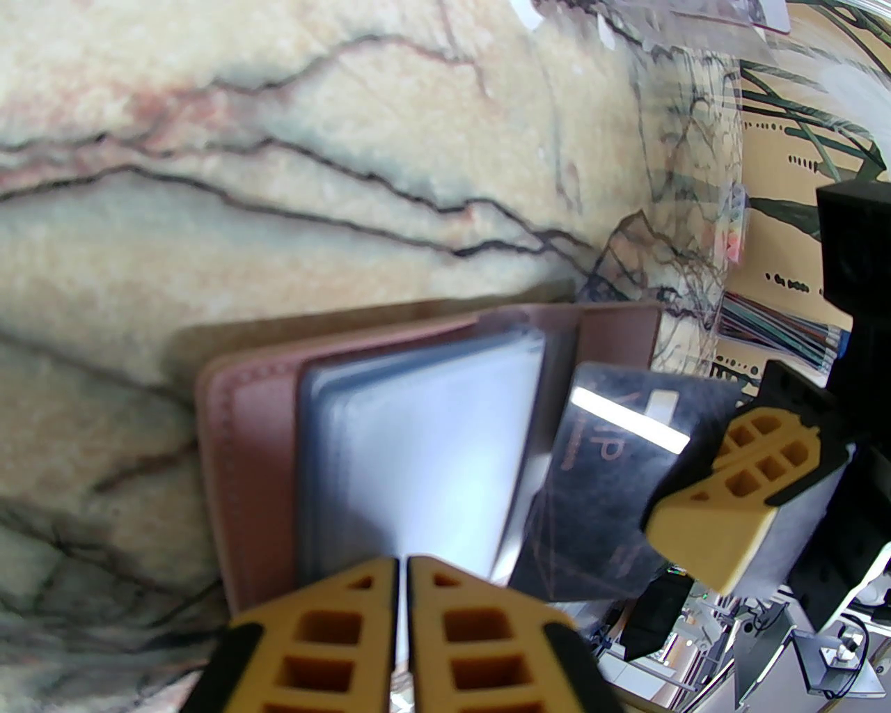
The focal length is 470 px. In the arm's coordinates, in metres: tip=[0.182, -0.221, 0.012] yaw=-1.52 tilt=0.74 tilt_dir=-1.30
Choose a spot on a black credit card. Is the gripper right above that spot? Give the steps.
Black credit card: at (613, 473)
Where the gripper would land: (355, 538)
Gap right in the image ~ 0.059 m
Gap up in the image ~ 0.005 m
Image right, in the arm's axes = (cos(yaw), sin(yaw)) = (cos(-1.52), sin(-1.52)) = (0.051, -0.999)
Image up, in the arm's axes = (-sin(yaw), cos(yaw)) = (0.999, 0.051)
Move = gap right * image right + gap up * image up = 0.059 * (0.051, -0.999) + 0.005 * (0.999, 0.051) = (0.008, -0.059) m
New position = tip + move = (0.182, -0.221) + (0.008, -0.059) = (0.190, -0.280) m
Distance to move = sqrt(0.008**2 + (-0.059)**2) = 0.060 m
Lined up (within 0.02 m)? 0.060 >= 0.02, so no
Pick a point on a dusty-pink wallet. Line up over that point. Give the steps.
Dusty-pink wallet: at (236, 447)
Where the gripper would land: (355, 538)
Gap right in the image ~ -0.027 m
Gap up in the image ~ 0.038 m
Image right, in the arm's axes = (cos(yaw), sin(yaw)) = (cos(-1.52), sin(-1.52)) = (0.051, -0.999)
Image up, in the arm's axes = (-sin(yaw), cos(yaw)) = (0.999, 0.051)
Move = gap right * image right + gap up * image up = -0.027 * (0.051, -0.999) + 0.038 * (0.999, 0.051) = (0.037, 0.029) m
New position = tip + move = (0.182, -0.221) + (0.037, 0.029) = (0.219, -0.192) m
Distance to move = sqrt(0.037**2 + 0.029**2) = 0.047 m
Lined up to begin with (within 0.02 m)? 0.047 >= 0.02, so no
